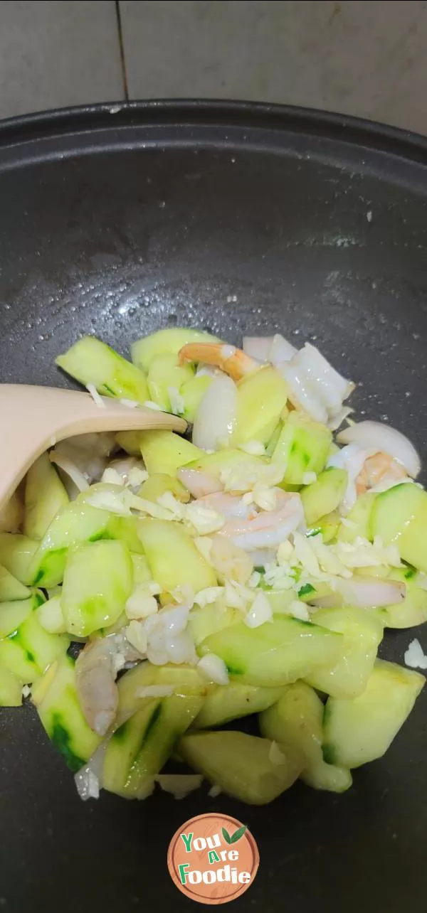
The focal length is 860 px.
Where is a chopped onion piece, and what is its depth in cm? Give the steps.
Pixel: (383, 443)
Endpoints: (345, 428), (420, 460)
Apparent size = sqrt((420 - 345)^2 + (460 - 428)^2) = 82 px
Physical size ≈ 3.7 cm
Distance from the camera = focal length * physical size / apparent size = 860 * 3.7 / 82 = 38.8 cm
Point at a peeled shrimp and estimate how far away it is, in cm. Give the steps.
Pixel: (102, 678)
Endpoints: (92, 729), (109, 635)
Apparent size = sqrt((109 - 92)^2 + (729 - 635)^2) = 96 px
Physical size ≈ 3.6 cm
Distance from the camera = focal length * physical size / apparent size = 860 * 3.6 / 96 = 32.2 cm
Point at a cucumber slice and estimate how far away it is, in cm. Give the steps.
Pixel: (272, 650)
Endpoints: (198, 652), (340, 646)
Apparent size = sqrt((340 - 198)^2 + (652 - 646)^2) = 142 px
Physical size ≈ 5.2 cm
Distance from the camera = focal length * physical size / apparent size = 860 * 5.2 / 142 = 31.5 cm
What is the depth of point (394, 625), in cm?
34.9
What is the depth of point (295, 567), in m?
0.35
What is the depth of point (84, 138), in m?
0.40
